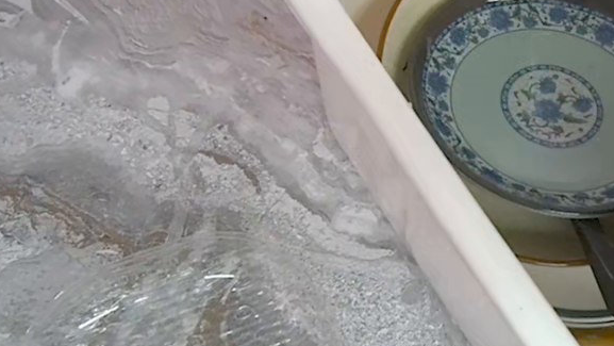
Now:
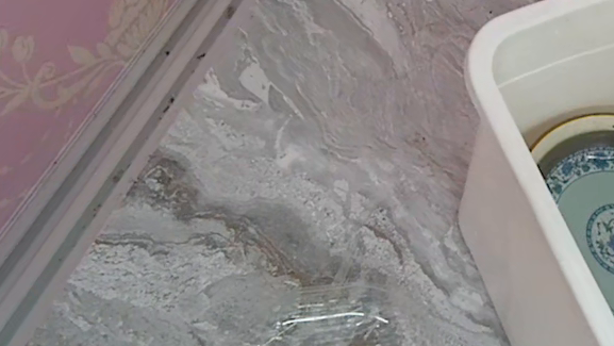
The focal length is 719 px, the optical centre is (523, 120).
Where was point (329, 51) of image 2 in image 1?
out of view
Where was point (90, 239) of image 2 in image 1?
out of view
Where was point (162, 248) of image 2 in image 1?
out of view
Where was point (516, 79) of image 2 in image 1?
out of view
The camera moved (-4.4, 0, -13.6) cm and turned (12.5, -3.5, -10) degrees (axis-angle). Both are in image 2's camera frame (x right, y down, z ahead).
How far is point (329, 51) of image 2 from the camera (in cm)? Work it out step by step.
In image 1: out of view, so can't triangulate
Estimated depth ≈ 60.0 cm
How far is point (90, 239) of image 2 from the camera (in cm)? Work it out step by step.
In image 1: out of view, so can't triangulate
Estimated depth ≈ 47.8 cm
